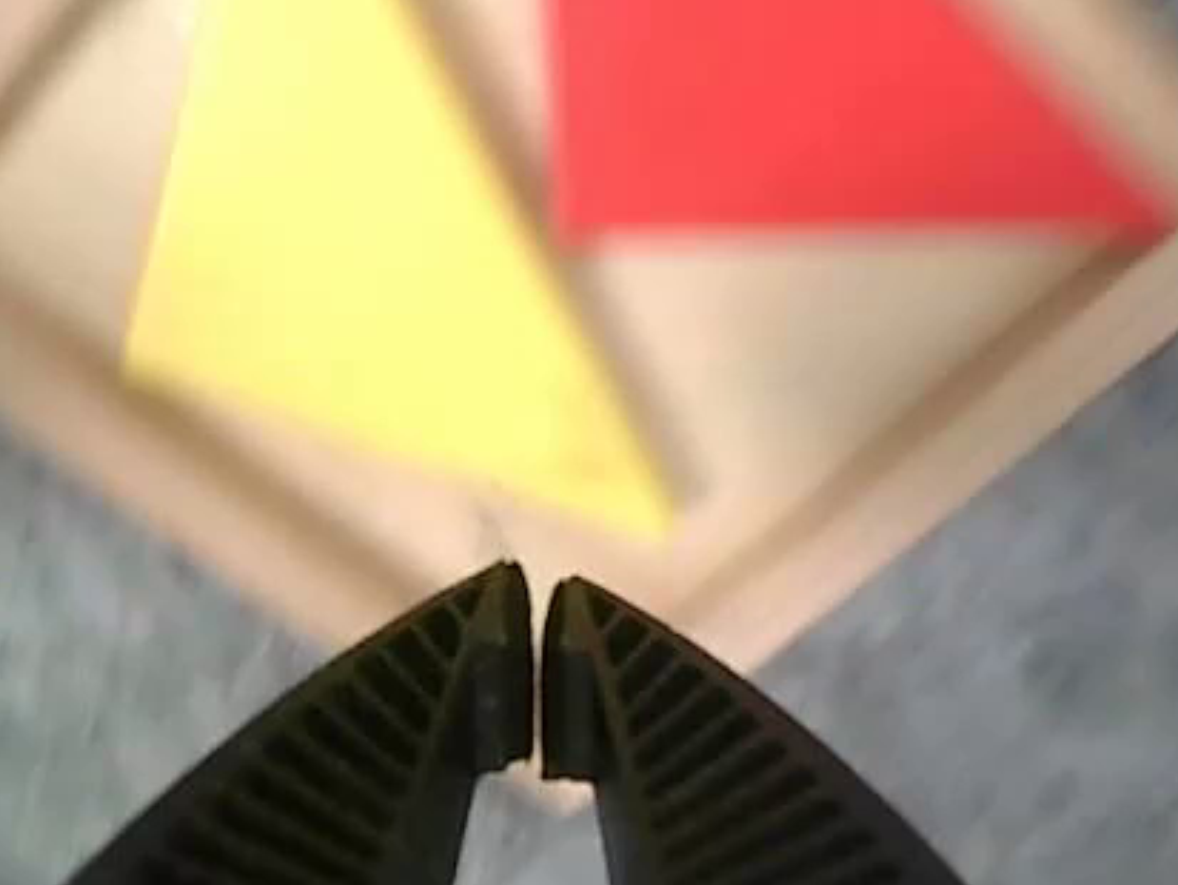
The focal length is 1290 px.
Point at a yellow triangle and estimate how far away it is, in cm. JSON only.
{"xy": [363, 206], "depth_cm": 15.2}
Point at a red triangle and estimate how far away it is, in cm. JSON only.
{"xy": [777, 7], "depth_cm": 14.3}
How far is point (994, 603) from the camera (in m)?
0.176
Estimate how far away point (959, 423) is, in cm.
16.0
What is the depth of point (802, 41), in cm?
14.5
